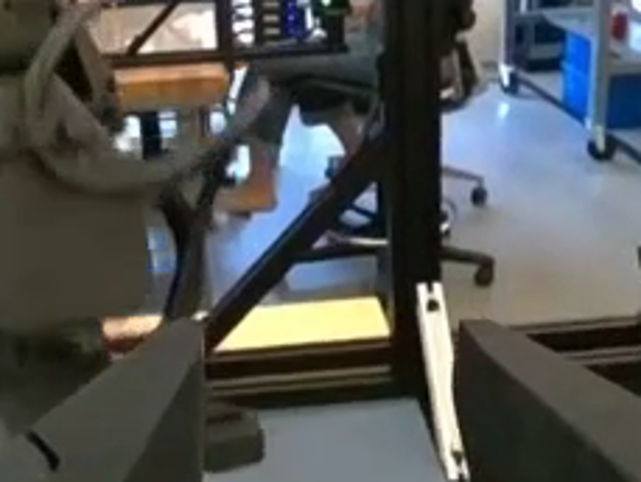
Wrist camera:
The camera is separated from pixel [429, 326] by 28.4 in.
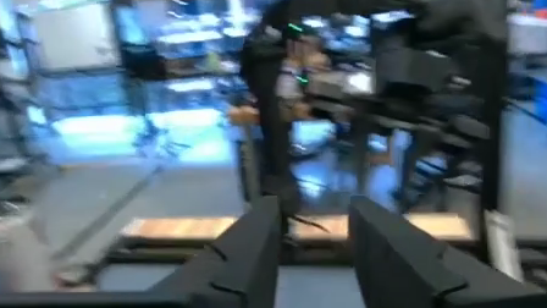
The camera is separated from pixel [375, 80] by 18.2 in.
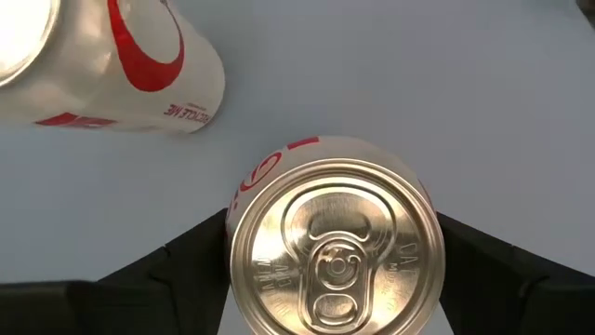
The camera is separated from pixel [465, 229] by 3.4 in.
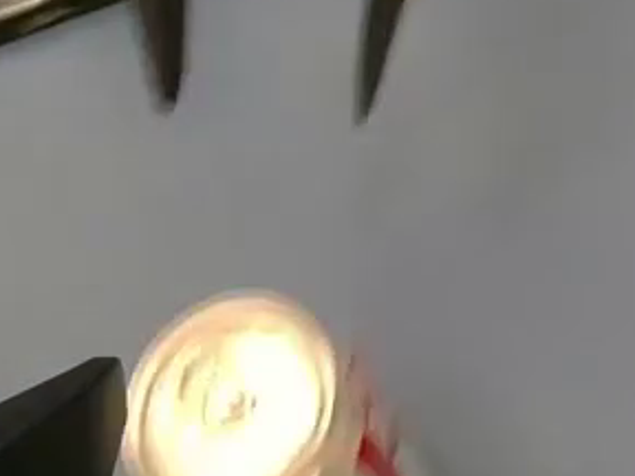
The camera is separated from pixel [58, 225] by 17.4 in.
